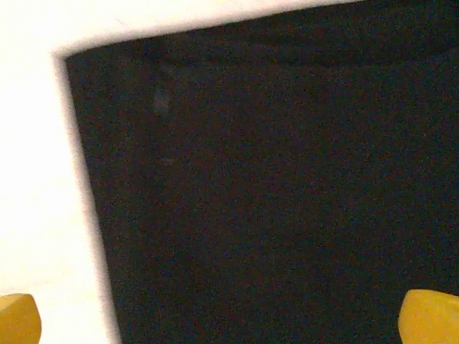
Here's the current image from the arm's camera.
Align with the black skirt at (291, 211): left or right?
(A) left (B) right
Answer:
(B) right
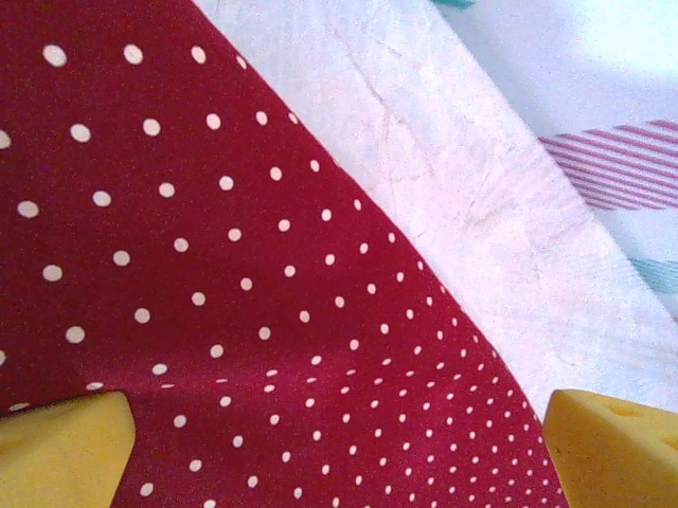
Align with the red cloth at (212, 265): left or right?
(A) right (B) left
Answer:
(B) left
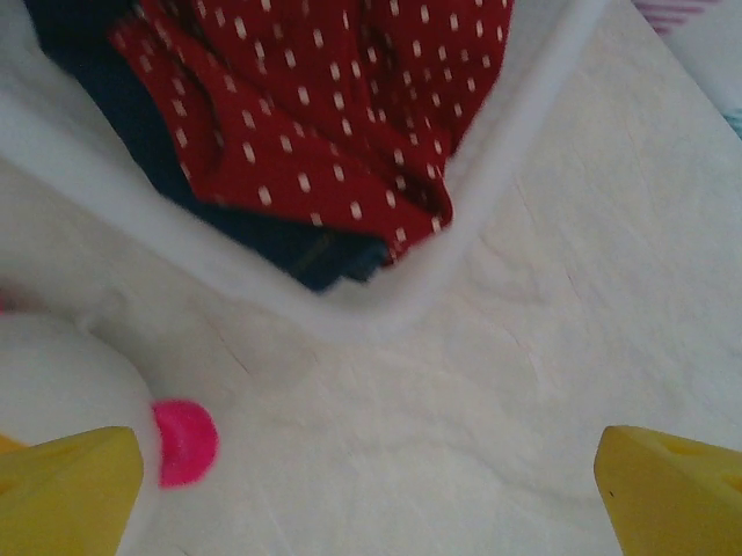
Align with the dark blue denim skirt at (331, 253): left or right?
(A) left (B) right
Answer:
(A) left
